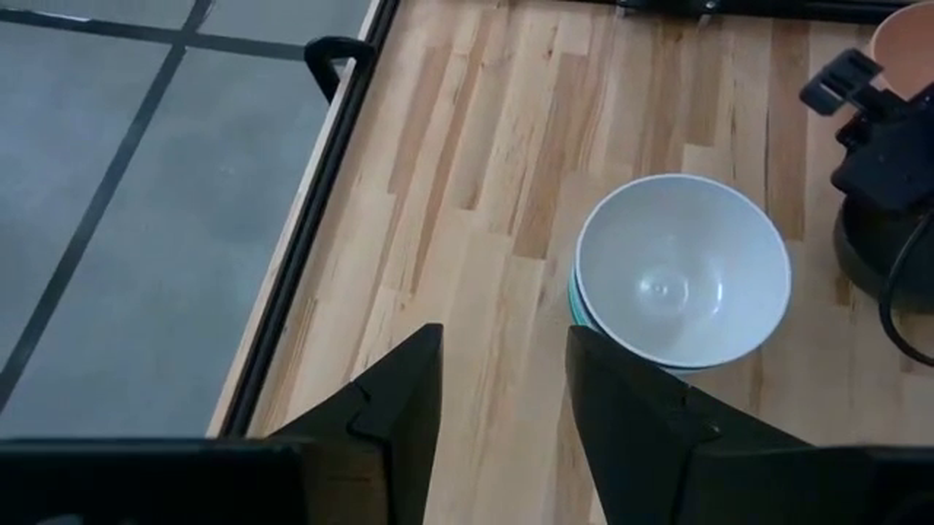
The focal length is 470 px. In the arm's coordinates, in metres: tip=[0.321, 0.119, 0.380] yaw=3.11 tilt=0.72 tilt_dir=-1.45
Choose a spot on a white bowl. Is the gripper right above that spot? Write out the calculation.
White bowl: pixel (682, 267)
Spot straight below the gripper: (534, 422)
Offset right in the picture ~ 0.126 m
Offset up in the picture ~ 0.114 m
Picture right, in the arm's axes = (cos(yaw), sin(yaw)) = (cos(3.11), sin(3.11)) = (-1.000, 0.032)
Picture up, in the arm's axes = (-sin(yaw), cos(yaw)) = (-0.032, -1.000)
Move = offset right * picture right + offset up * picture up = 0.126 * (-1.000, 0.032) + 0.114 * (-0.032, -1.000) = (-0.130, -0.110) m
Target = tip + move = (0.321, 0.119) + (-0.130, -0.110) = (0.191, 0.009) m
Distance to move = sqrt((-0.130)**2 + (-0.110)**2) = 0.170 m
Lined up (within 0.02 m)? 0.170 >= 0.02, so no
